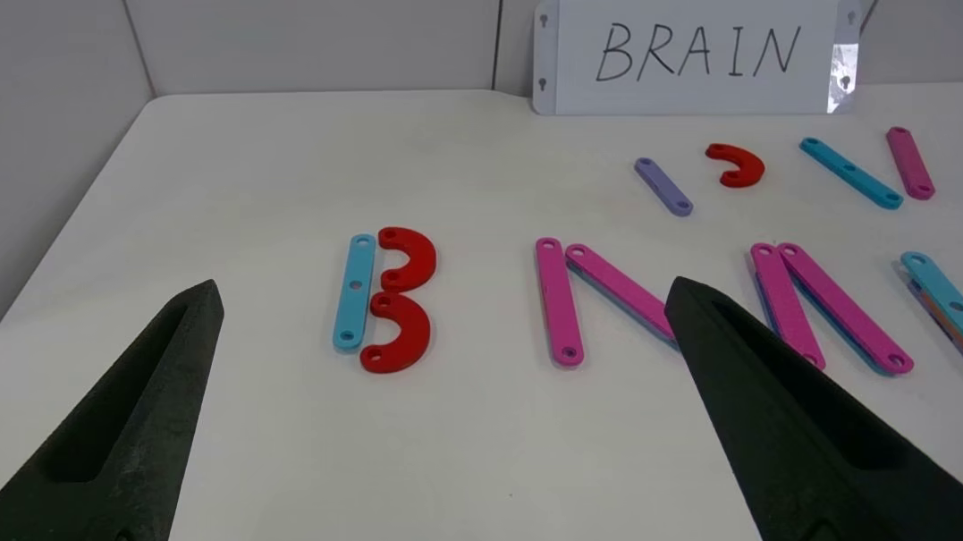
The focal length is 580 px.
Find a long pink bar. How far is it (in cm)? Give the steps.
Pixel: (890, 359)
Edges: (779, 246), (904, 372)
Apparent span = √((904 - 779)² + (372 - 246)²) = 177 px
True span ≈ 11.8 cm
Distance = focal length × true span / apparent span = 580 × 11.8 / 177 = 38.7 cm
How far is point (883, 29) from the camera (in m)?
0.600
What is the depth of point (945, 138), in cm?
54.3
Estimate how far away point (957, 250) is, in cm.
43.3
